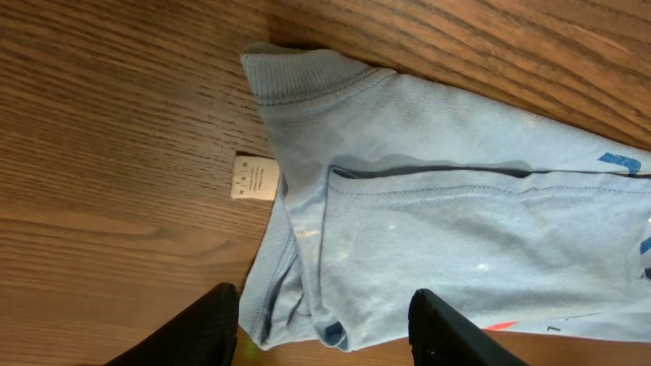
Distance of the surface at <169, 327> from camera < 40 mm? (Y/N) N
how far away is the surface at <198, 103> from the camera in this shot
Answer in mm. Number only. 141
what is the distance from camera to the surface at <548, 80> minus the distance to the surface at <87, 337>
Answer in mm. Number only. -113
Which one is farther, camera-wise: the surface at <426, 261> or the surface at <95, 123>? surface at <426, 261>
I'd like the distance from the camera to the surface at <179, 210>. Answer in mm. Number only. 180
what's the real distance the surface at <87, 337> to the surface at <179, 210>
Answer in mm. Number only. 170
